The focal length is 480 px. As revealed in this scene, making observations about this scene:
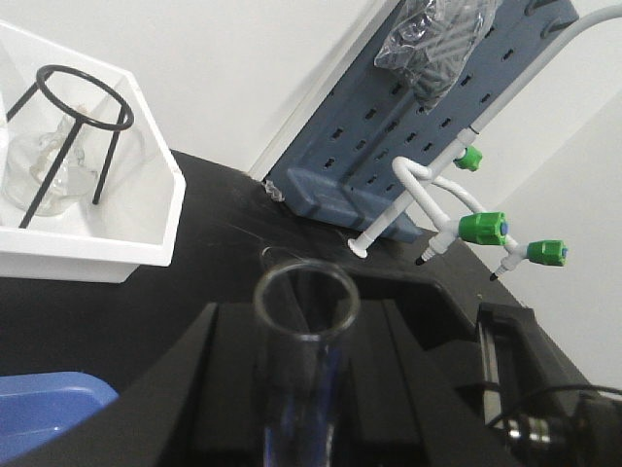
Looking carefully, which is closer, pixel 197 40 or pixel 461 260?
pixel 197 40

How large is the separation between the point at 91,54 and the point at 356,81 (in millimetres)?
375

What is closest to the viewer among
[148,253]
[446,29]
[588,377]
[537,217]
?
[148,253]

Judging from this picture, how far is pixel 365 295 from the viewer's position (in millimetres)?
782

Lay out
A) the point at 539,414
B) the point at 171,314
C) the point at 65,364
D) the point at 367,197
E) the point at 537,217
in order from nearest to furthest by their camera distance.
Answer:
the point at 539,414, the point at 65,364, the point at 171,314, the point at 367,197, the point at 537,217

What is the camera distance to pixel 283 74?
708 mm

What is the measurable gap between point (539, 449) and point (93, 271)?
1.159 ft

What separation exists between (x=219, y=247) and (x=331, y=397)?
1.732 feet

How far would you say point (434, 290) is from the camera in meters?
0.975

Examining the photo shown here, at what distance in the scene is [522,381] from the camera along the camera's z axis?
292 mm

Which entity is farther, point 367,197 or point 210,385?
point 367,197

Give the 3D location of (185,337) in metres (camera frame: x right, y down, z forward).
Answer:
(-0.023, 0.025, 0.097)

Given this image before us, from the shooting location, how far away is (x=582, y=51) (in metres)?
1.042

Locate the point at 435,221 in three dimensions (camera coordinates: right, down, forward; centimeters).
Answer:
(17.9, 1.0, 63.8)

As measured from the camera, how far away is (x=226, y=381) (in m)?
0.086

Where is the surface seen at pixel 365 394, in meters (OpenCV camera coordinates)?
(0.011, 0.030, 0.079)

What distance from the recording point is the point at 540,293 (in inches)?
50.77

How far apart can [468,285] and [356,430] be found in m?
1.149

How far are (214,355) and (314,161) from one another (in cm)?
75.1

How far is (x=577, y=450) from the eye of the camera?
24.4 centimetres

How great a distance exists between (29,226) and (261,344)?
414 mm

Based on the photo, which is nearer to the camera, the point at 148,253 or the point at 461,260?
the point at 148,253

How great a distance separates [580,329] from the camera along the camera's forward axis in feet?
3.994
